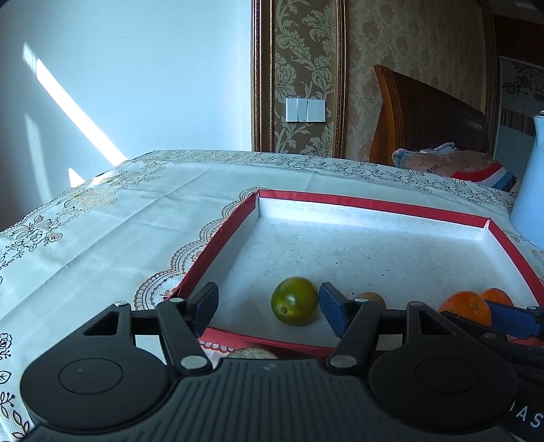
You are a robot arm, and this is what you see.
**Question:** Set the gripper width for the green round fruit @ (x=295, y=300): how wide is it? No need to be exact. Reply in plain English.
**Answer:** The real width of the green round fruit @ (x=295, y=300) is roughly 32 mm.

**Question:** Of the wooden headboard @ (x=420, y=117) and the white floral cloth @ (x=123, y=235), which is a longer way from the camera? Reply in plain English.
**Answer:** Looking at the wooden headboard @ (x=420, y=117) and the white floral cloth @ (x=123, y=235), the one further back is the wooden headboard.

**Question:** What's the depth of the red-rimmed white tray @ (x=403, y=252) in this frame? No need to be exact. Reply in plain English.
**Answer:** Seen from the camera, the red-rimmed white tray @ (x=403, y=252) lies at a depth of 244 mm.

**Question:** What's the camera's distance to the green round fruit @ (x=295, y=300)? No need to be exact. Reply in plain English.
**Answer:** The green round fruit @ (x=295, y=300) lies at roughly 165 mm from the camera.

